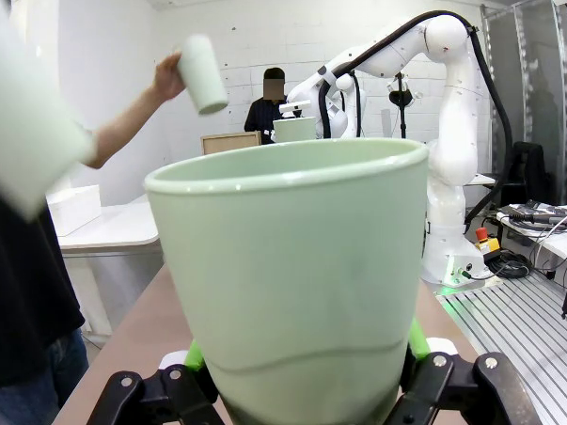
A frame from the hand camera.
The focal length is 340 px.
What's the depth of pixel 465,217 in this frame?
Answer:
About 89.8 centimeters.
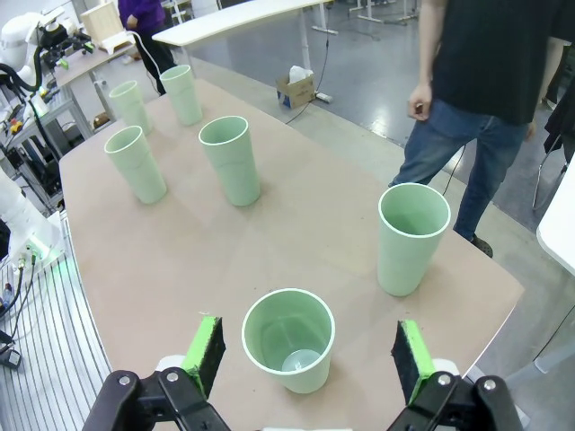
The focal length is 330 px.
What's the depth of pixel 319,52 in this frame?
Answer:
About 333.6 centimeters.
